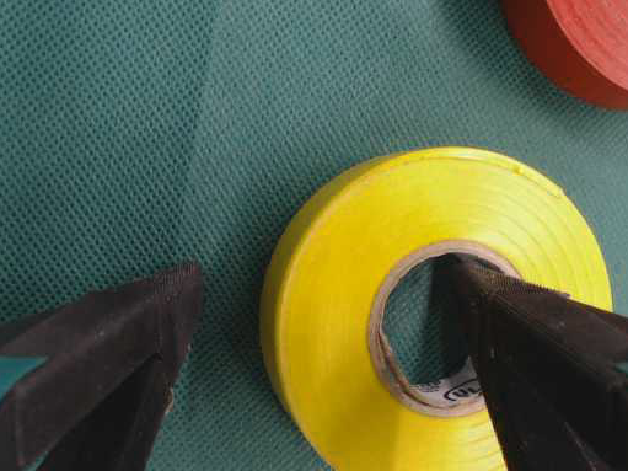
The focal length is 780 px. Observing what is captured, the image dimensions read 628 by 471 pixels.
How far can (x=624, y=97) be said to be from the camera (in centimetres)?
17.3

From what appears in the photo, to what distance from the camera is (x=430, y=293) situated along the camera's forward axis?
0.177 meters

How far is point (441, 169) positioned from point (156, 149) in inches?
2.28

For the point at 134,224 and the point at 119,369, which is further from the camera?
the point at 134,224

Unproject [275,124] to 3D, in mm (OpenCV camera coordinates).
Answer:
(-8, -23, 166)

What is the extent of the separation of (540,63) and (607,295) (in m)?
0.054

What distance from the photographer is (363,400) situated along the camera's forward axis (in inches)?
6.12

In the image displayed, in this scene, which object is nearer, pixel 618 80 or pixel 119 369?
pixel 119 369

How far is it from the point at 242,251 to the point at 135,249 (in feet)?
0.073

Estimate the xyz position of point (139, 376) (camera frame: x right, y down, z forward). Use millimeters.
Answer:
(-32, 26, 141)

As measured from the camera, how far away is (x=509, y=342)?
12.6 centimetres

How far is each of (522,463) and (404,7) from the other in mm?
98

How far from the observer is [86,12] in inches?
6.07

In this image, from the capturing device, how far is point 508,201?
0.161 metres

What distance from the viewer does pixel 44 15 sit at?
152 millimetres

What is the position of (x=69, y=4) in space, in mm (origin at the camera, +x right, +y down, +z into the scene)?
(-48, -45, 153)

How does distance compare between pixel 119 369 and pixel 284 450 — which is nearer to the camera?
pixel 119 369

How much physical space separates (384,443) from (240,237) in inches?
2.03

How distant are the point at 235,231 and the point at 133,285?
0.097 ft

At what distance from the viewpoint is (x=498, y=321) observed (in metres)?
0.131

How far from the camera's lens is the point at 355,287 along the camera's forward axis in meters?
0.154
